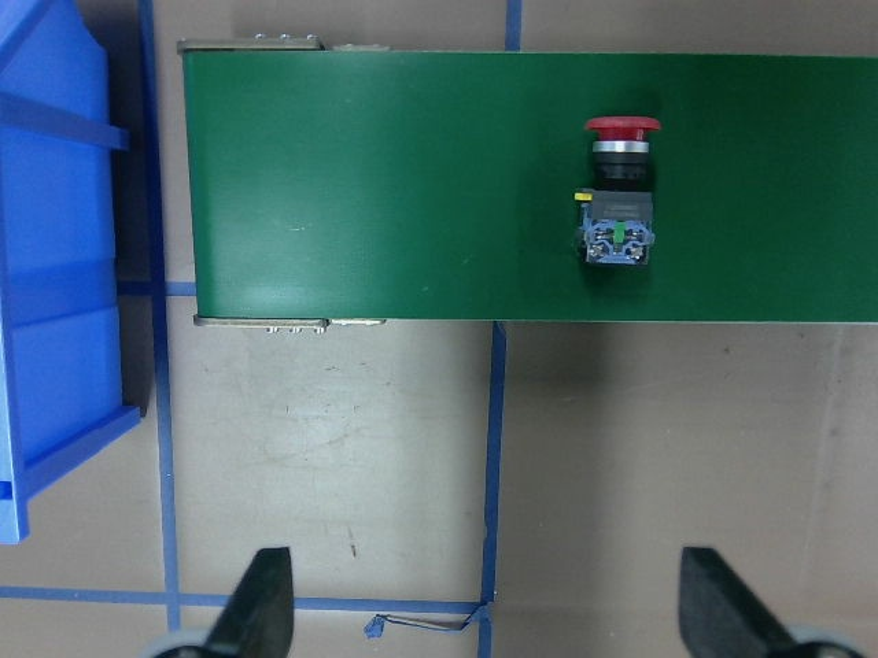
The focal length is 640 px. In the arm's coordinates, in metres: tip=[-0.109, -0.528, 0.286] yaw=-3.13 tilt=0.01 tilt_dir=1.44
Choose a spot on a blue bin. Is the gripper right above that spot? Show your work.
Blue bin: pixel (62, 411)
Where the gripper would land: (463, 360)
Gap right in the picture ~ -0.242 m
Gap up in the picture ~ -0.011 m
Picture right, in the arm's axes = (cos(yaw), sin(yaw)) = (cos(-3.13), sin(-3.13)) = (-1.000, -0.012)
Picture up, in the arm's axes = (-sin(yaw), cos(yaw)) = (0.012, -1.000)
Move = gap right * picture right + gap up * picture up = -0.242 * (-1.000, -0.012) + (-0.011) * (0.012, -1.000) = (0.242, 0.014) m
New position = tip + move = (-0.109, -0.528) + (0.242, 0.014) = (0.133, -0.514) m
Distance to move = sqrt(0.242**2 + 0.014**2) = 0.242 m
Lined up (within 0.02 m)? 0.242 >= 0.02, so no
